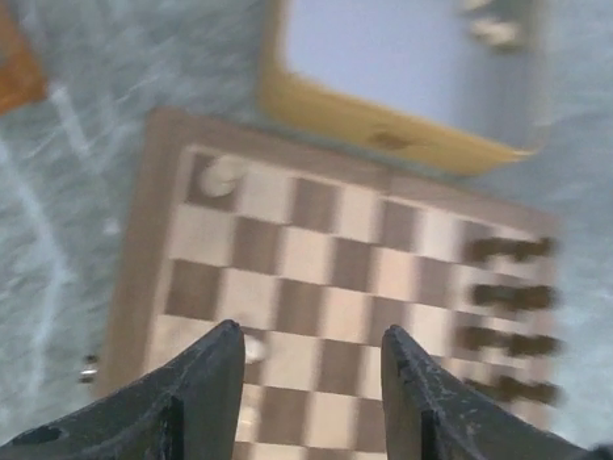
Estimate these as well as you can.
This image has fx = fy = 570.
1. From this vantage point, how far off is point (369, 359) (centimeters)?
33.3 centimeters
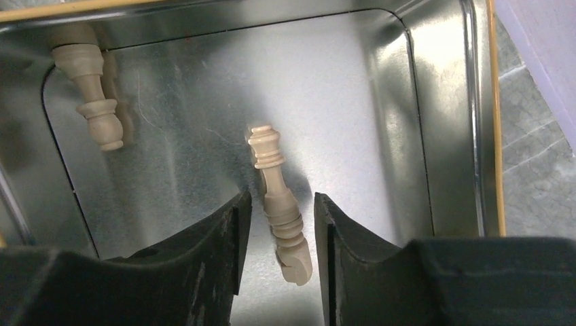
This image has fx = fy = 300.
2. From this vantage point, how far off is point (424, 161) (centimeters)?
17.5 centimeters
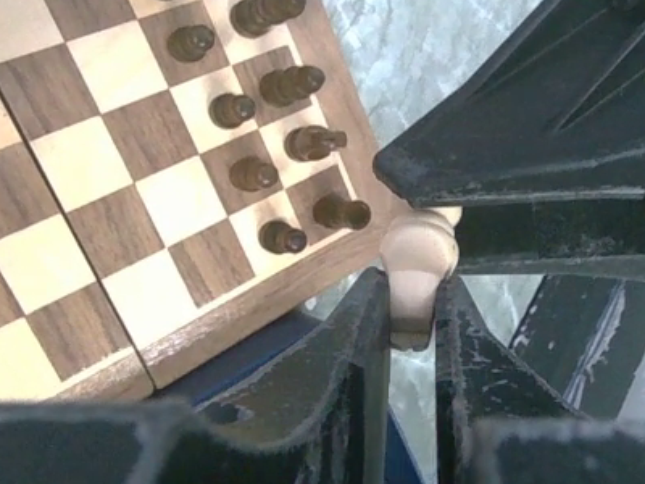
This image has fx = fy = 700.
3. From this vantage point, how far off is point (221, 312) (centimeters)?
32.9 centimeters
